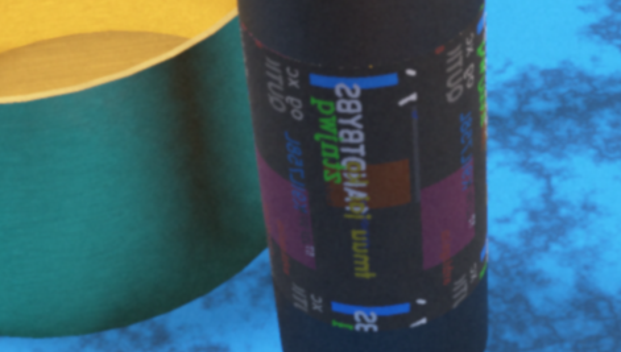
What's the camera's distance to the pot @ 42,7? In inches, please. Return JSON.
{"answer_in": 28.6}

What's the distance to the surface at 62,263 from the camera position? In inches, please. Return JSON.
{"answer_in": 22.5}

quick q: the surface at 46,48 farther from cam than the surface at 459,261? Return JSON.
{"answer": true}

Which sits further from the lens, the surface at 314,286 or the surface at 496,255? Return JSON.
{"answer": "surface at 496,255"}

How far is the surface at 463,116 from where the picture was taken? In inches, please. Return JSON.
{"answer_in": 19.3}

I'm checking: the surface at 118,259 further than 10 in from the camera? Return JSON.
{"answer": true}

If you stretched a string from the pot @ 42,7 straight to the surface at 496,255, how long would it be? In inches, please. Return JSON.
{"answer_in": 9.8}

